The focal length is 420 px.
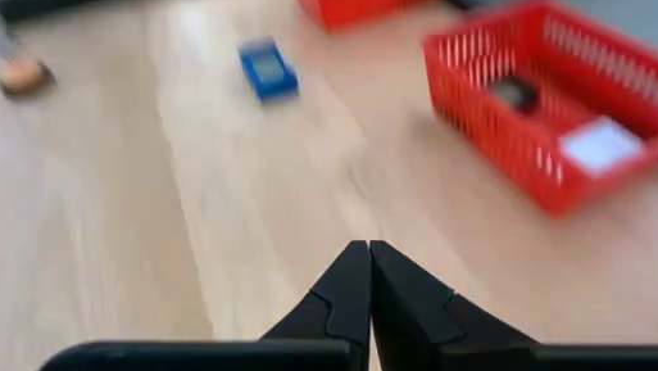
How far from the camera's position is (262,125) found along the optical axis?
32.8cm

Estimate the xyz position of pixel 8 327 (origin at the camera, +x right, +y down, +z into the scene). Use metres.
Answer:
(-0.181, 0.080, 0.232)

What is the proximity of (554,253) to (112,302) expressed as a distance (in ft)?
0.835

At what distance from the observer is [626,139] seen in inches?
10.31

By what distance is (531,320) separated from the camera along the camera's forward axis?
21.2 centimetres

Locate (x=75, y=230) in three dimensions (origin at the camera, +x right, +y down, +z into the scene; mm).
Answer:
(-169, 30, 275)

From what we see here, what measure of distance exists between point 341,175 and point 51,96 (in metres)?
0.289

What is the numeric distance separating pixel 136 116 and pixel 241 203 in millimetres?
145

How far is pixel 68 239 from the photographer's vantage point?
0.884 feet

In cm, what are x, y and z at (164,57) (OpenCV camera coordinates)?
(-16.2, -12.6, 40.8)

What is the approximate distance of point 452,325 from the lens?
62 millimetres

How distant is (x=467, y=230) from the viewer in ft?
0.822

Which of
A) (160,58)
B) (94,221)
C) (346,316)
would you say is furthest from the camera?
(160,58)

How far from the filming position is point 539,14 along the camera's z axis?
309mm

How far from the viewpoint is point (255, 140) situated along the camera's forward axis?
12.46 inches

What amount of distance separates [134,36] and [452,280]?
407mm

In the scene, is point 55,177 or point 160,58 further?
point 160,58

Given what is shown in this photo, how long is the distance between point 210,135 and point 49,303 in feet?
0.508

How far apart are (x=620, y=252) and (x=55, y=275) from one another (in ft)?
1.090

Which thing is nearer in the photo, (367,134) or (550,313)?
(550,313)

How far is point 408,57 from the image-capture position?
373 millimetres

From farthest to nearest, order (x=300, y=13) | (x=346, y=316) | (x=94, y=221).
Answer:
(x=300, y=13) → (x=94, y=221) → (x=346, y=316)

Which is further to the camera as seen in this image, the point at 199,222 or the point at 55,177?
the point at 55,177
